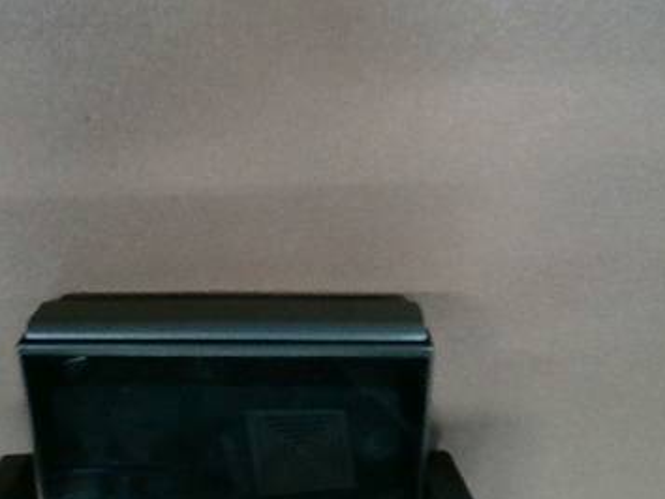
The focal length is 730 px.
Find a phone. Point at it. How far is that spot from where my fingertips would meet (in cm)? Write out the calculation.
Where the fingertips would meet: at (225, 473), depth ≈ 16.4 cm
Phone: at (233, 441), depth ≈ 12.8 cm
Ahead = object depth - fingertip depth = 12.8 - 16.4 = -3.6 cm
Right of the fingertips ≈ 0.4 cm
Down from the fingertips ≈ -1.9 cm
Total distance = √(ahead² + right² + down²) = √((-3.6)² + 0.4² + (-1.9)²) = 4.1 cm
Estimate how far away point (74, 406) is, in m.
0.13
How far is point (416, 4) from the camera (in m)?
0.12
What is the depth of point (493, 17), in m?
0.12
